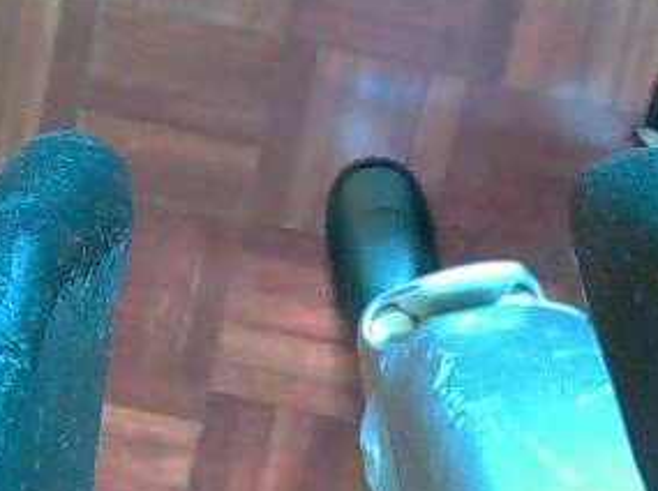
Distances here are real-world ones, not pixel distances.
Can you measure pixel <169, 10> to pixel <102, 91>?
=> 73 mm or so.
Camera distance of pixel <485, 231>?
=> Approximately 659 mm.
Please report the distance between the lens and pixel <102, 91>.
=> Estimated at 627 mm.
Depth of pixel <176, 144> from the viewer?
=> 637 mm or so.
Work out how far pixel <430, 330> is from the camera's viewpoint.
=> 271 mm.
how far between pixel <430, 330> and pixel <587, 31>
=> They're about 431 mm apart.
